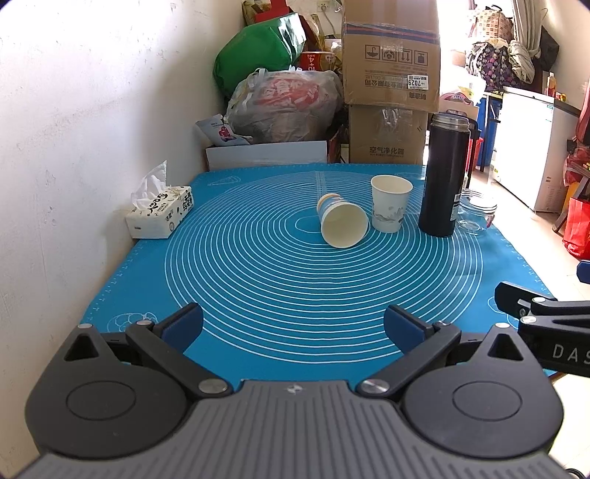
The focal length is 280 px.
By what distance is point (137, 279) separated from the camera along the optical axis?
36.4 cm

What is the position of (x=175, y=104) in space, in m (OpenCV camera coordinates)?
(-0.313, -0.354, 0.593)

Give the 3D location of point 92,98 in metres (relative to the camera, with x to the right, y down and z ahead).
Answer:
(-0.334, -0.234, 0.308)

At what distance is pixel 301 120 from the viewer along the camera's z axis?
74.7cm

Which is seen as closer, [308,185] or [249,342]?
[249,342]

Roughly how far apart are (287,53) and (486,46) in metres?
1.994

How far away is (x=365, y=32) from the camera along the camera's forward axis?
0.524 meters

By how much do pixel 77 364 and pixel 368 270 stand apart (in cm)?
34.6

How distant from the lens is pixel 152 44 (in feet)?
1.438

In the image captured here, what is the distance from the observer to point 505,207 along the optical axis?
1492 mm

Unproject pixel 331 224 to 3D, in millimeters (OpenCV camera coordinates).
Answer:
(49, -25, 392)

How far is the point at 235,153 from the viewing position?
29.94 inches

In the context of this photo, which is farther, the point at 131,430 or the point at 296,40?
the point at 296,40

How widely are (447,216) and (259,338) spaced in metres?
0.337

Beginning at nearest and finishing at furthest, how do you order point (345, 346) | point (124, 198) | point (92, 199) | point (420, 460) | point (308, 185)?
point (420, 460) → point (345, 346) → point (92, 199) → point (124, 198) → point (308, 185)

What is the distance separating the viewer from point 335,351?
0.257 meters

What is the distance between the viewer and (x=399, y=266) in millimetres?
363

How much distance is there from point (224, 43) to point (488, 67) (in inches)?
80.45

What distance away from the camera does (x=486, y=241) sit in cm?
39.6

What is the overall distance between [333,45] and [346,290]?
1.115 m

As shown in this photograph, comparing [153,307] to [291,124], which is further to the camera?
[291,124]

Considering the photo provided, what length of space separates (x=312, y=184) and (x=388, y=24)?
474 millimetres

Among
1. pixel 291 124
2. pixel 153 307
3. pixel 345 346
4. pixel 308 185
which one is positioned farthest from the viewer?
pixel 291 124
